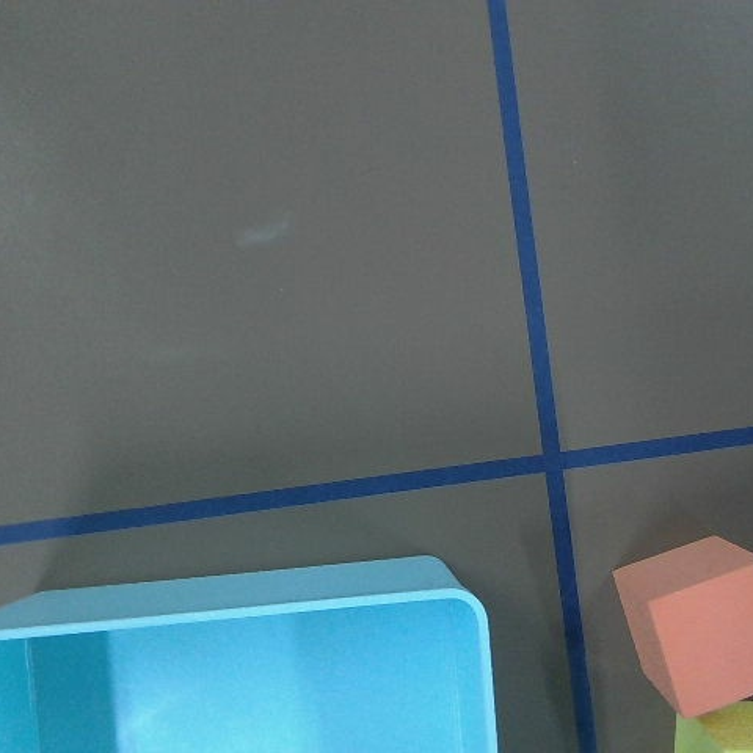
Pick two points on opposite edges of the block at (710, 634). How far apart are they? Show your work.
Physical size ≈ 8.3 cm
Opposite edges: (682, 546), (732, 702)
Size in pixels = √((732 - 682)² + (702 - 546)²) = 164 px
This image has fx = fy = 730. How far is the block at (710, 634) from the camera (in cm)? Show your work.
Depth = focal length × physical size / size in pixels = 730 × 8.3 / 164 = 36.9 cm
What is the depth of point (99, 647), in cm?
38.8
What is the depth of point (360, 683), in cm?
39.8
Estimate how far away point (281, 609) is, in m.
0.302
